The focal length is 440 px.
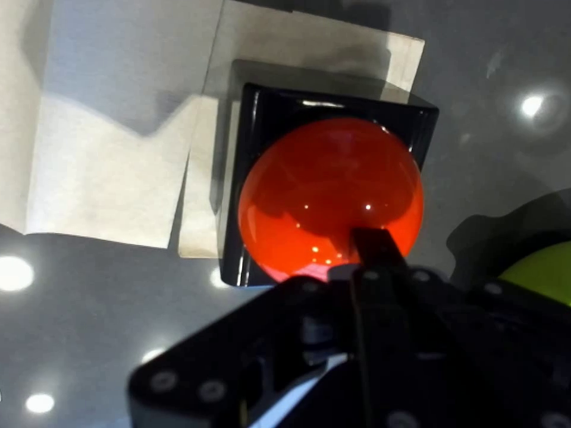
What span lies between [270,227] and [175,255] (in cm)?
13.9

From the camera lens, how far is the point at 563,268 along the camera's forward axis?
0.991 feet

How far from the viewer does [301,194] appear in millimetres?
175

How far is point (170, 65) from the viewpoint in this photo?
0.797 ft

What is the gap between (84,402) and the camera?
0.349 m

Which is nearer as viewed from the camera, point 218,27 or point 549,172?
point 218,27

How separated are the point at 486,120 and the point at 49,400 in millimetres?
384

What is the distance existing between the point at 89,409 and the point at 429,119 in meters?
0.336

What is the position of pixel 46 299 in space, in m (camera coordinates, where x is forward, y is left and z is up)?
(0.300, 0.162, -0.058)

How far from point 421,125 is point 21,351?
309mm

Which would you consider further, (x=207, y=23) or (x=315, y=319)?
(x=207, y=23)

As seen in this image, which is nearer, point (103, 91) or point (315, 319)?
point (315, 319)

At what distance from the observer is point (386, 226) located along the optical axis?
178mm

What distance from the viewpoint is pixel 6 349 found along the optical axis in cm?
31.3

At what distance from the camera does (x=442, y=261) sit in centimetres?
34.8

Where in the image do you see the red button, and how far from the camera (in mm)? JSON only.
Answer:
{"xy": [331, 178], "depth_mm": 173}

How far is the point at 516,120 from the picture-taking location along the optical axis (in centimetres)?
30.0

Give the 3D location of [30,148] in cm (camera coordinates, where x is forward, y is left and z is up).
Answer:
(25.1, 14.4, 3.7)
